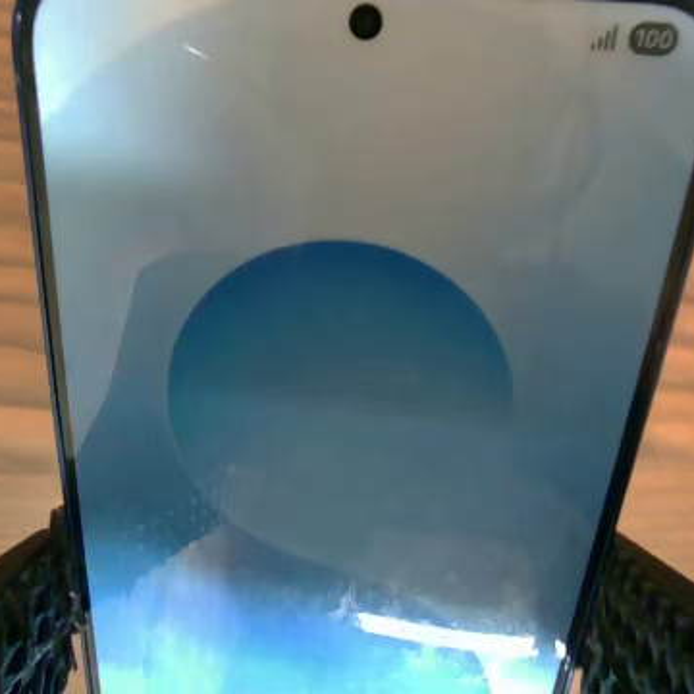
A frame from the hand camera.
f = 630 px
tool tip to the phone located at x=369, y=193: 0.057 metres
